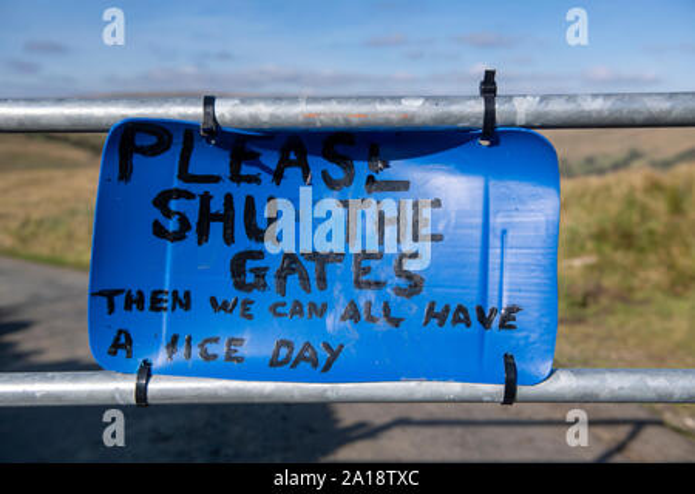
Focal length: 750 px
How far is the blue plastic sign at (325, 253) to the black cable tie at (488, 105)? No need to be exact.
20 cm
What's the range from the camera to the blue plastic sign at (325, 253)? No need to be exact.
71 cm
depth from camera for the black cable tie at (488, 105)
No need to be exact.
65 cm
Depth of the spot at pixel (521, 226) from the viewer? No need to be exact.
69 cm
Find the distance between the spot at pixel (518, 170) and the spot at pixel (521, 226). No need to be exact.
5 cm
